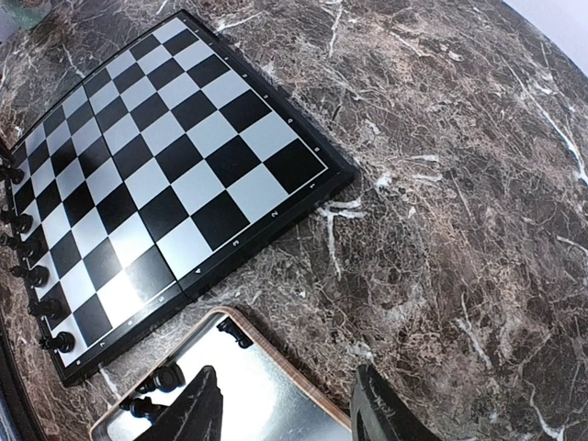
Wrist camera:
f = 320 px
Query: Estimate depth: pixel (x=101, y=262). Round it. Tell me briefly.
Result: I'd say 0.21 meters.
Query: I'd like the distance from the camera to pixel (x=107, y=187). Round it. Tell me briefly.
Result: 0.23 meters from the camera.
Query: What's the camera depth reading for pixel (x=369, y=316)? Round it. Tell me briefly.
Result: 0.20 meters.
Query: Distance of pixel (x=466, y=303) from the lens? Round it. Tell me briefly.
Result: It's roughly 0.19 meters from the lens.
